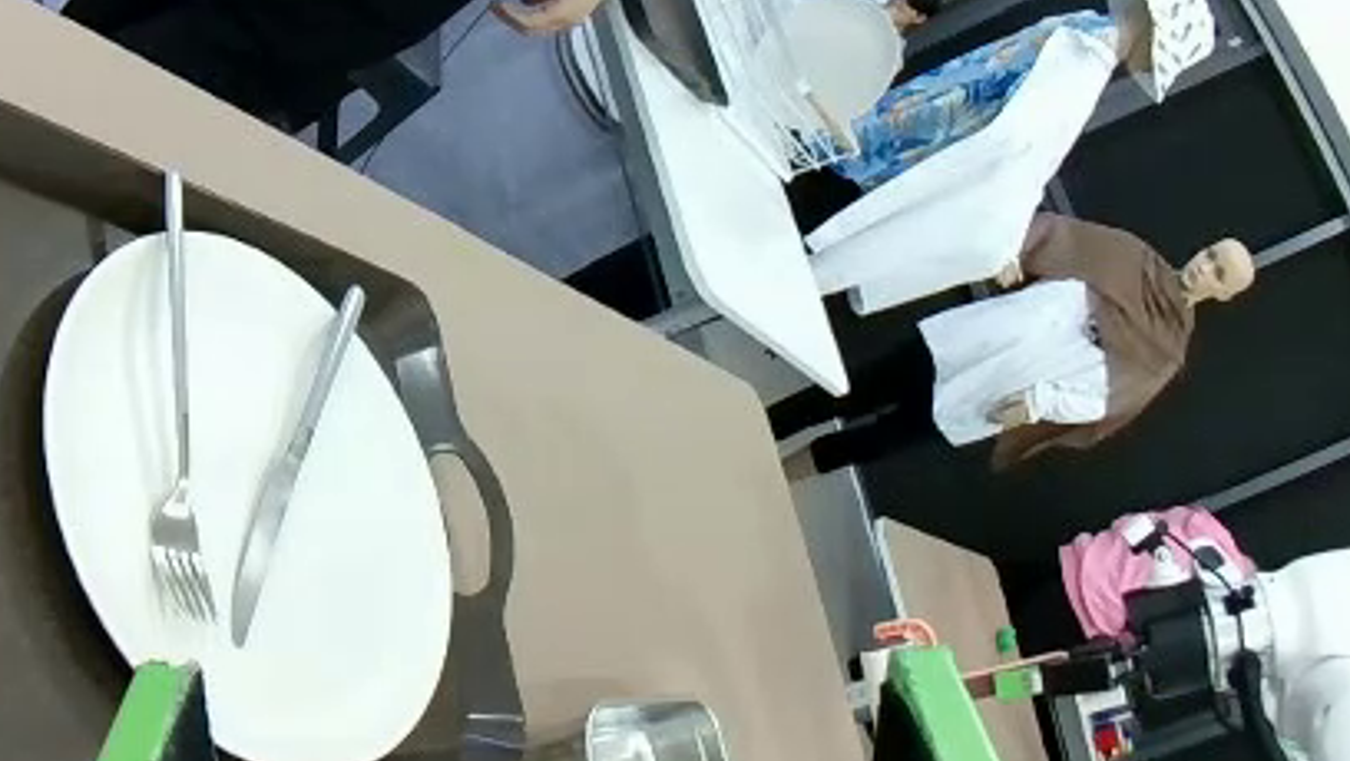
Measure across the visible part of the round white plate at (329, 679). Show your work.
True span ≈ 25.2 cm
Edges: (120, 250), (374, 759)
Span in the image = sqrt((374 - 120)^2 + (759 - 250)^2) = 569 px
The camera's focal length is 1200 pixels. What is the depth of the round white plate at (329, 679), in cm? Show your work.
Distance from the camera = focal length * true span / span in the image = 1200 * 25.2 / 569 = 53.1 cm
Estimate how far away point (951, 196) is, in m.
2.078
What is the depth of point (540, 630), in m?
0.731
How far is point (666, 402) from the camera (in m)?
1.059
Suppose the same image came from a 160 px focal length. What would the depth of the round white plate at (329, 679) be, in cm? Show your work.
Distance from the camera = focal length * true span / span in the image = 160 * 25.2 / 569 = 7.1 cm
